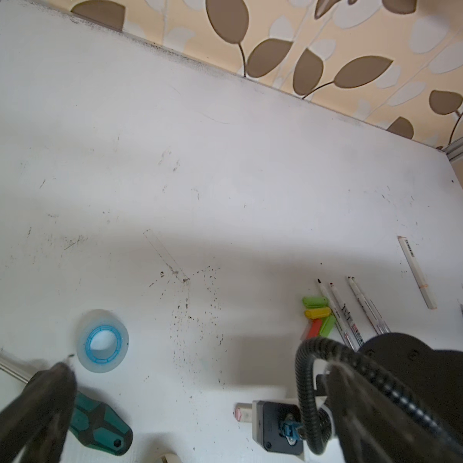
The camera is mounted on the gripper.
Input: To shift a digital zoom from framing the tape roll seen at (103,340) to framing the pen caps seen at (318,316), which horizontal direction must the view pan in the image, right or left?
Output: Right
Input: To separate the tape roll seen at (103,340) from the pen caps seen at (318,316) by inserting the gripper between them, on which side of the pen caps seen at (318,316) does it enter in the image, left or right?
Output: Left
